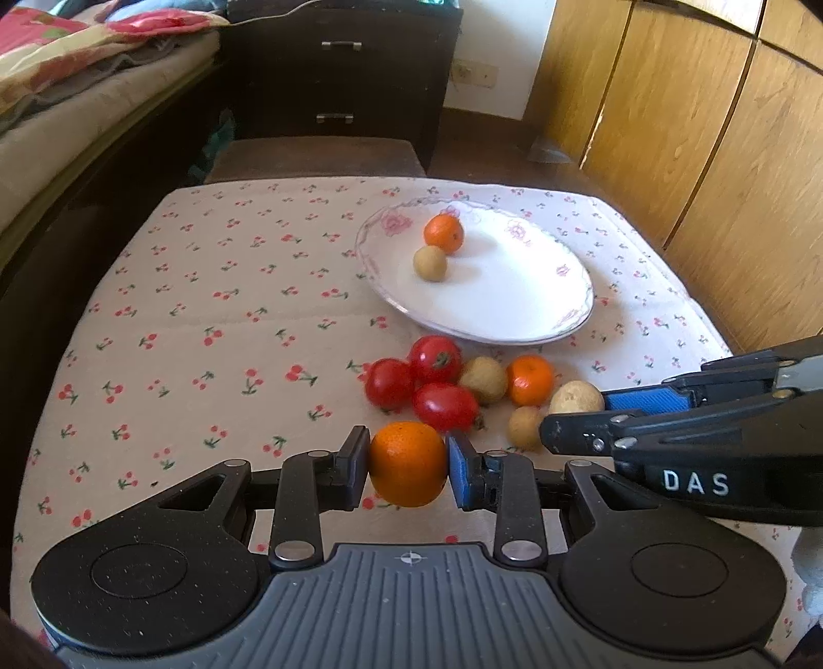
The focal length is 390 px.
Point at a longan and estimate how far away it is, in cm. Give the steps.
Pixel: (483, 380)
Opposite edges: (468, 362), (503, 396)
Span in the image = √((503 − 468)² + (396 − 362)²) = 49 px
True span ≈ 2.9 cm
Distance from the camera = focal length × true span ÷ span in the image = 390 × 2.9 ÷ 49 = 23.1 cm
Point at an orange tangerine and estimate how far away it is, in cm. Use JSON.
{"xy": [407, 464], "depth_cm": 13.2}
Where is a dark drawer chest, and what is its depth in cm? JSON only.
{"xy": [339, 67], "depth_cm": 73.0}
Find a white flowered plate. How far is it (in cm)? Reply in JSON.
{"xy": [514, 308], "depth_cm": 28.8}
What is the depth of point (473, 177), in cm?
107.3
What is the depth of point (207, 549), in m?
0.06
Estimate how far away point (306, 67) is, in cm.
71.0
